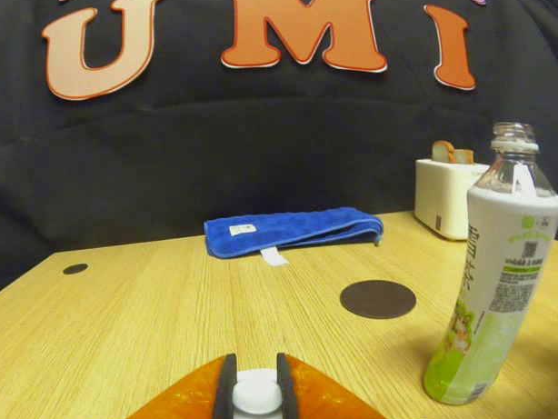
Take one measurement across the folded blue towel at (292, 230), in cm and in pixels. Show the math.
Actual size ≈ 34.5 cm
Edge pixels: (206, 240), (380, 221)
Size in the image = √((380 - 206)² + (240 - 221)²) = 175 px
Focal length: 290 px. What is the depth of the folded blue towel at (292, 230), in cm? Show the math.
Distance = focal length · actual size / size in the image = 290 · 34.5 / 175 = 57.2 cm
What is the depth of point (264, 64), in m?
0.485
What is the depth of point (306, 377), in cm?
12.0
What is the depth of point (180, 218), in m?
0.625
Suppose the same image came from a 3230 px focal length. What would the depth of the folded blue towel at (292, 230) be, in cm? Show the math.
Distance = focal length · actual size / size in the image = 3230 · 34.5 / 175 = 636.8 cm
